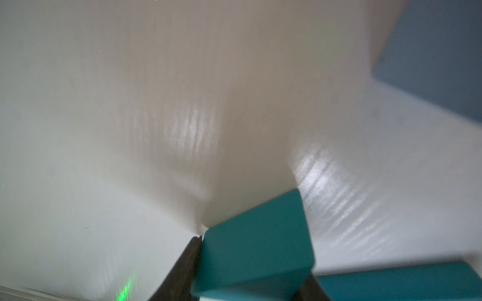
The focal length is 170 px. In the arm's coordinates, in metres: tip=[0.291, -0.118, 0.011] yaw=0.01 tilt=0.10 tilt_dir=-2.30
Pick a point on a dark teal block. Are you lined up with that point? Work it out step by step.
Dark teal block: at (430, 286)
Spot straight below the gripper: (241, 238)
Error right in the picture ≈ 0.089 m
Error up in the picture ≈ 0.001 m
Picture right, in the arm's axes = (cos(yaw), sin(yaw)) = (cos(0.01), sin(0.01)) = (1.000, 0.010)
Picture up, in the arm's axes = (-sin(yaw), cos(yaw)) = (-0.010, 1.000)
Move = error right * picture right + error up * picture up = 0.089 * (1.000, 0.010) + 0.001 * (-0.010, 1.000) = (0.089, 0.002) m
New position = tip + move = (0.291, -0.118) + (0.089, 0.002) = (0.380, -0.116) m
Length of the move = sqrt(0.089^2 + 0.002^2) = 0.089 m
Lined up (within 0.02 m)? 0.089 >= 0.02, so no
